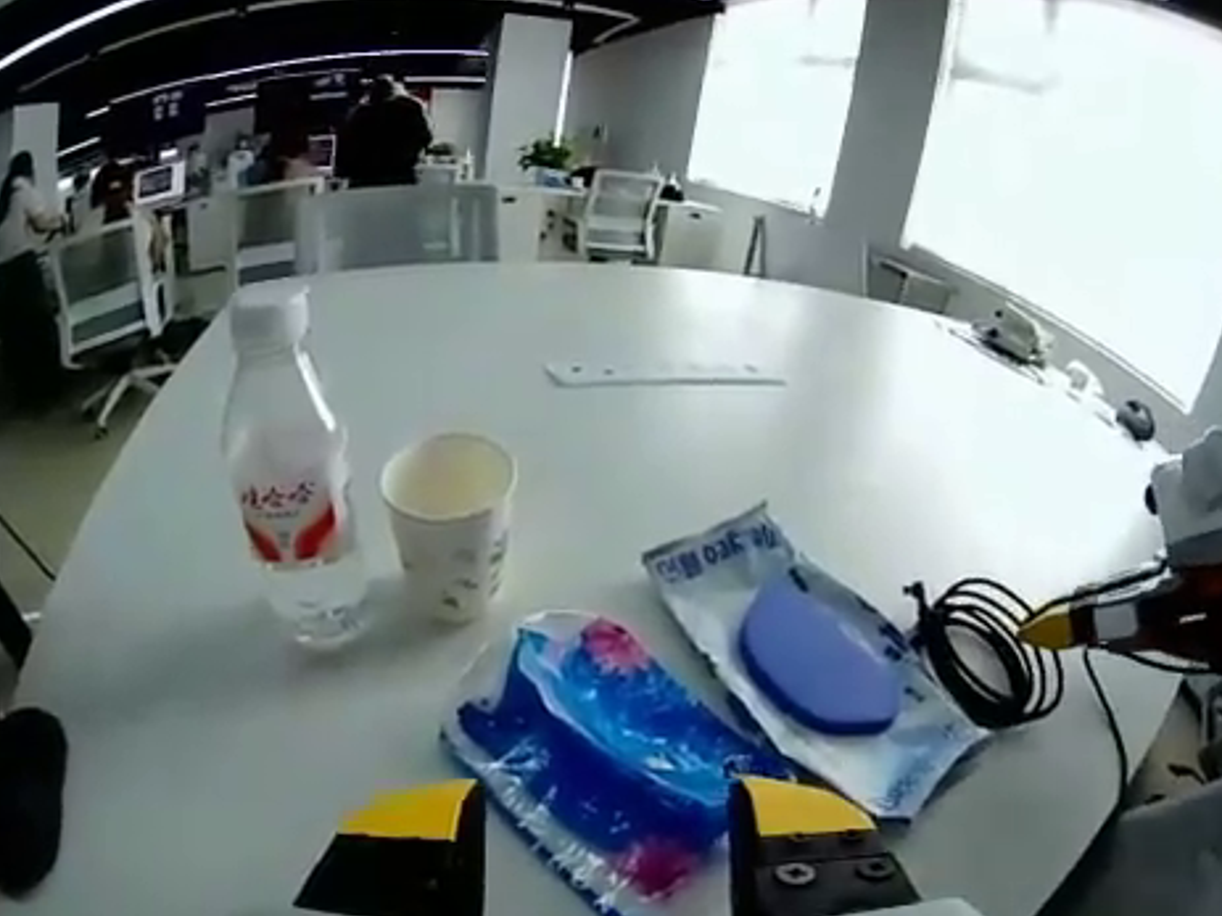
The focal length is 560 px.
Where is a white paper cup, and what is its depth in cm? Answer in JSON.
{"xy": [447, 487], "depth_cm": 29.1}
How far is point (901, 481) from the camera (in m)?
0.495
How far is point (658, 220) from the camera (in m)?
3.068
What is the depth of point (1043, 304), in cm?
178.3
